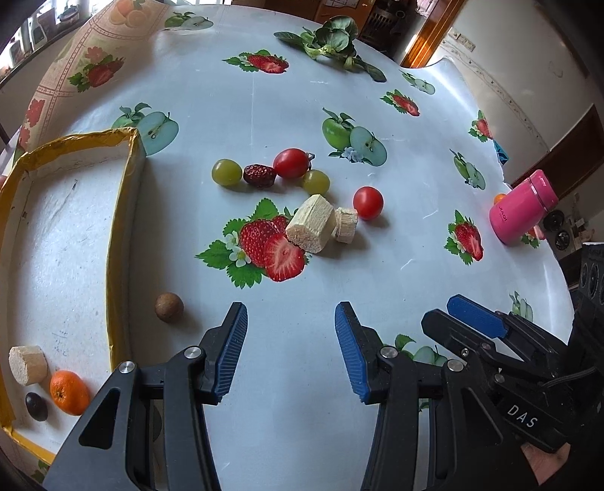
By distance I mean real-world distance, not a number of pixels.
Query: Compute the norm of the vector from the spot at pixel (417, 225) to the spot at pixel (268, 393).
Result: 22.0 centimeters
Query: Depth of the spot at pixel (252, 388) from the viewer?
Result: 14.0 centimeters
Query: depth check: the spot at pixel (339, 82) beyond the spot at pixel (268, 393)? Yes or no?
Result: Yes
